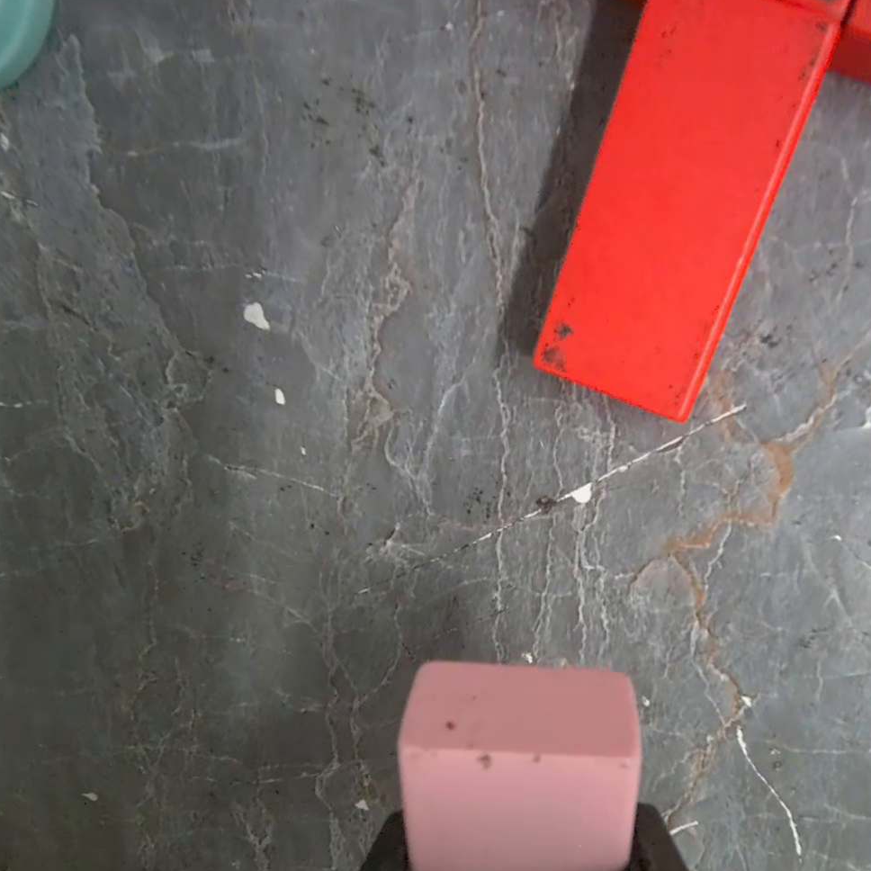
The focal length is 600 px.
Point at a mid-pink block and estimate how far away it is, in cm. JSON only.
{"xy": [515, 740], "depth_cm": 7.3}
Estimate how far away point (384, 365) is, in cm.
12.7
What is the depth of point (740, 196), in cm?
9.7
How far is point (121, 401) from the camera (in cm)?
13.8
